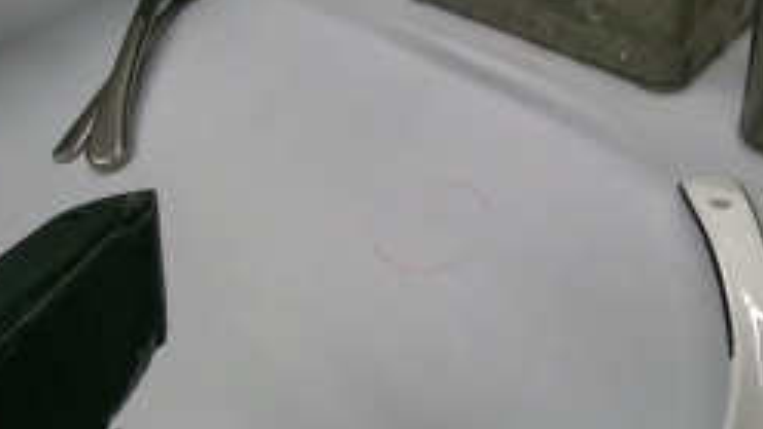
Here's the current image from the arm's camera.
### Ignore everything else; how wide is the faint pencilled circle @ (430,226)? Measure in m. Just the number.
0.040

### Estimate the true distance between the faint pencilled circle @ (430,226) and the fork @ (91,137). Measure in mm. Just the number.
173

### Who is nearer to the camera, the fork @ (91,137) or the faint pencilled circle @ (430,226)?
faint pencilled circle

